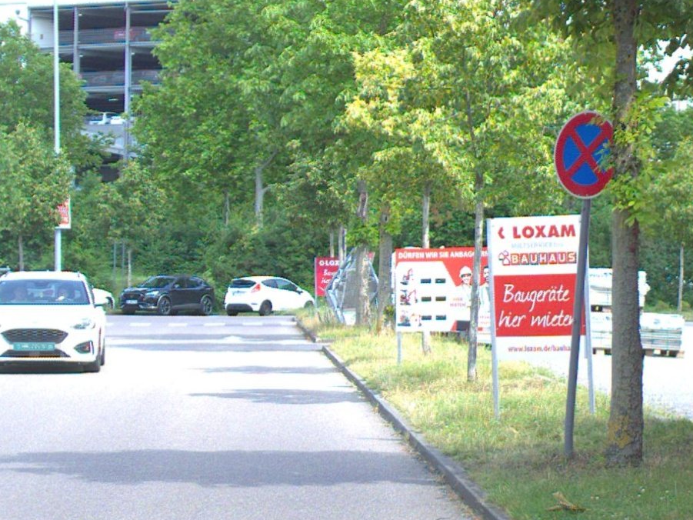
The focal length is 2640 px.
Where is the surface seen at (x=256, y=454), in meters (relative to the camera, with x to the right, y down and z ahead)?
(-0.73, 1.57, 21.41)

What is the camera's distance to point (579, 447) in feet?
63.3

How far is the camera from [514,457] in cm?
1929

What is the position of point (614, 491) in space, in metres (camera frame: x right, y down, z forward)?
(1.57, 1.35, 15.42)

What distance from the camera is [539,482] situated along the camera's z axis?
1687 centimetres

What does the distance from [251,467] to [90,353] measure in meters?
17.9

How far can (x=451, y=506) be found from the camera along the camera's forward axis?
1681cm

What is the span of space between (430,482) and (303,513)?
7.54 feet

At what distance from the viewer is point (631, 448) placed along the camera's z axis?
1862cm

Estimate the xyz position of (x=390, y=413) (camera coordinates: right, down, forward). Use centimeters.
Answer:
(45, 156, 2706)

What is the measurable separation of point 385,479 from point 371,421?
6.82 meters

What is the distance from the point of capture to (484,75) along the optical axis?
28.2 meters

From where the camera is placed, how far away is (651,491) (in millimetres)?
15176

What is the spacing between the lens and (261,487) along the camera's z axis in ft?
60.0

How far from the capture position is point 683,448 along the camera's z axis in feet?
60.4
